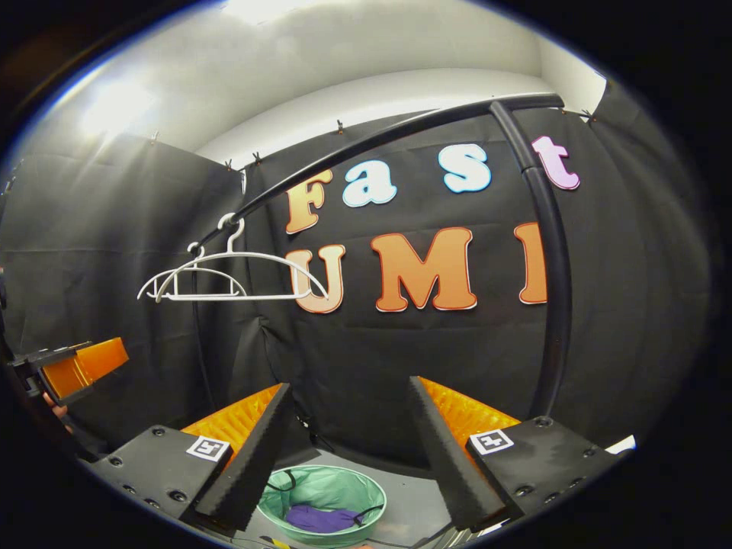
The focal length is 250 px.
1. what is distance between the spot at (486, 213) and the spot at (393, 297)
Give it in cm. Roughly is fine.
51
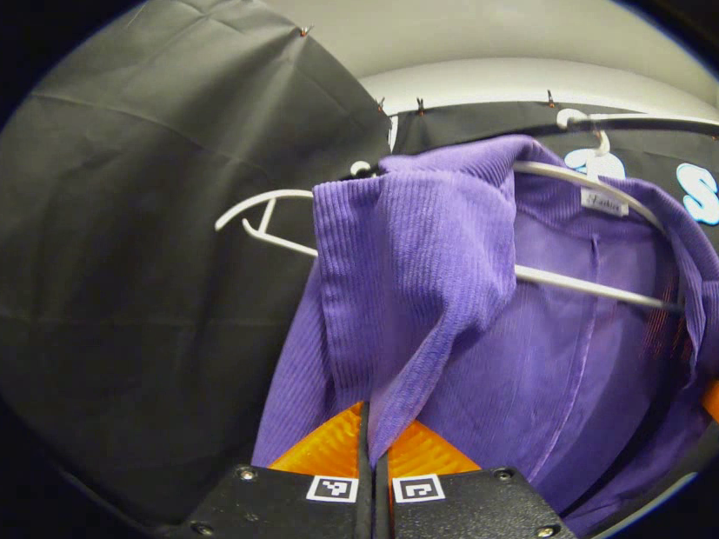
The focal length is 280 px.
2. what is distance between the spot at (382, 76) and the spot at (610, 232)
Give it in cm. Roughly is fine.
272
